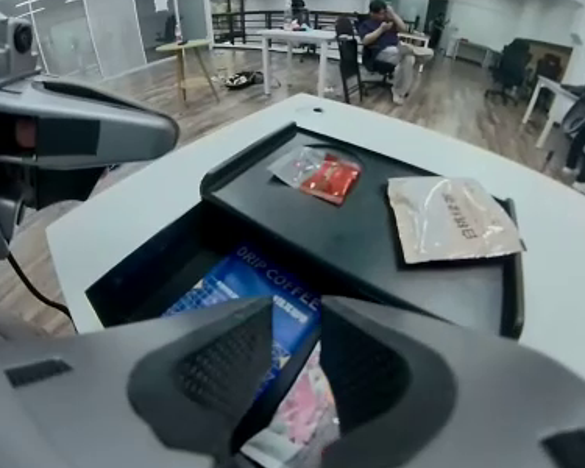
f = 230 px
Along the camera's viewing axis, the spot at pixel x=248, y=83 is 2.59 m out.
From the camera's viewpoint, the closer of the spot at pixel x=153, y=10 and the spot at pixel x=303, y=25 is the spot at pixel x=303, y=25.
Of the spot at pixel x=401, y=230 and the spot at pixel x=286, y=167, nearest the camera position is the spot at pixel x=401, y=230.
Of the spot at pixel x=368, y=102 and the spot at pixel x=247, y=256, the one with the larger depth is the spot at pixel x=368, y=102.
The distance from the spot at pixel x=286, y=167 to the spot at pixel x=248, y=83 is 3.08 m.
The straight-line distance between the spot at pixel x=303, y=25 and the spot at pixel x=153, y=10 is 3.92 m.
